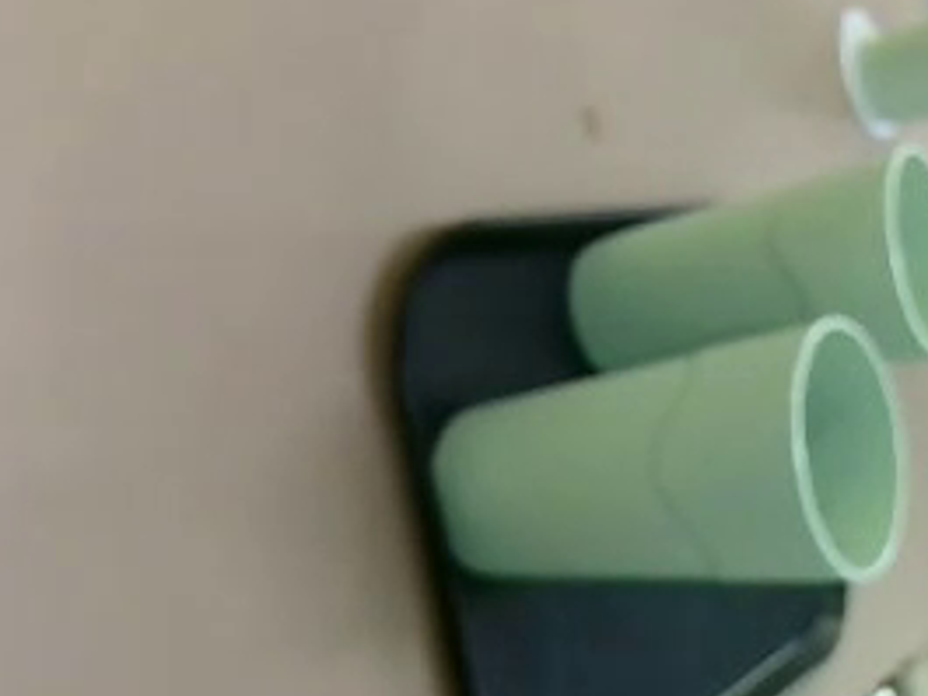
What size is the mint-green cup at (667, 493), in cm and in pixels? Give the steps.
Actual size ~ 16.9 cm
Opposite edges: (452, 547), (901, 435)
Size in the image = sqrt((901 - 452)**2 + (547 - 435)**2) = 463 px
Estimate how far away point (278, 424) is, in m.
0.417
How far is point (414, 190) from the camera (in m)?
0.486
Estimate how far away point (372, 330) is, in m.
0.462
